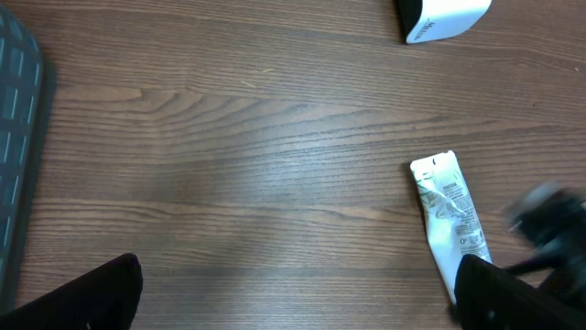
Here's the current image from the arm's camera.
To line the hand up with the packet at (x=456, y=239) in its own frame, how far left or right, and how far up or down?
right 20.3 cm, then down 17.3 cm
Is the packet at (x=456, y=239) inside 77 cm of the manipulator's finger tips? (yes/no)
yes
